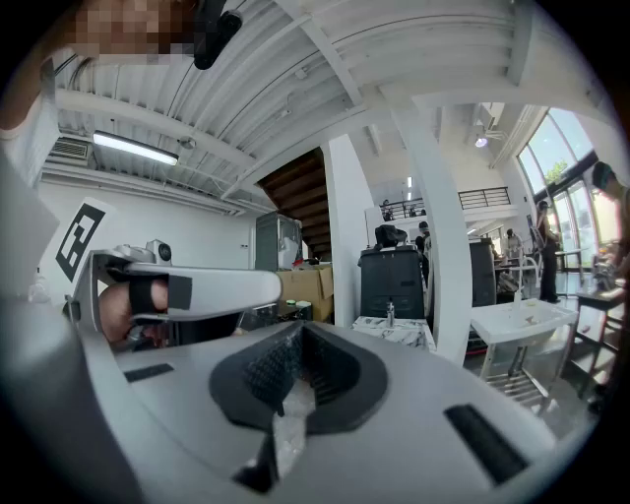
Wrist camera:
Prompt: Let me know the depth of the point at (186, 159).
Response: The depth at the point at (186, 159) is 5.5 ft.

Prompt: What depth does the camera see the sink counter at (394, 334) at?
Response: The estimated depth of the sink counter at (394, 334) from the camera is 2.5 ft.

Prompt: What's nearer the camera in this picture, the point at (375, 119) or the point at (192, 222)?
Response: In the depth comparison of the point at (375, 119) and the point at (192, 222), the closer one is the point at (375, 119).

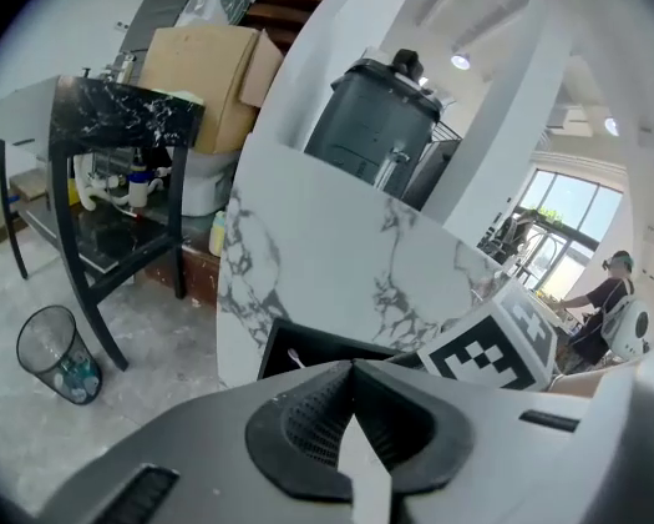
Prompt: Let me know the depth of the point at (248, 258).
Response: The depth at the point at (248, 258) is 0.8 ft.

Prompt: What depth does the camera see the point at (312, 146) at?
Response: The estimated depth of the point at (312, 146) from the camera is 2.7 ft.

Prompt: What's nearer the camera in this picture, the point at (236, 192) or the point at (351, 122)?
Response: In the depth comparison of the point at (236, 192) and the point at (351, 122), the closer one is the point at (236, 192).

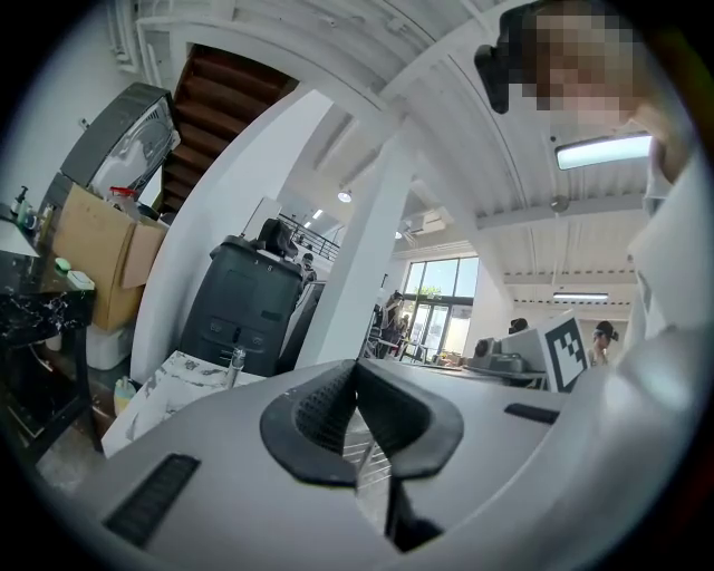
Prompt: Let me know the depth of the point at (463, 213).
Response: The depth at the point at (463, 213) is 5.5 ft.

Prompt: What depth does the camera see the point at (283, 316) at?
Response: The estimated depth of the point at (283, 316) from the camera is 3.0 ft.

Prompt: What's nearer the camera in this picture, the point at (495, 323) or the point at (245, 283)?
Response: In the depth comparison of the point at (495, 323) and the point at (245, 283), the closer one is the point at (245, 283).

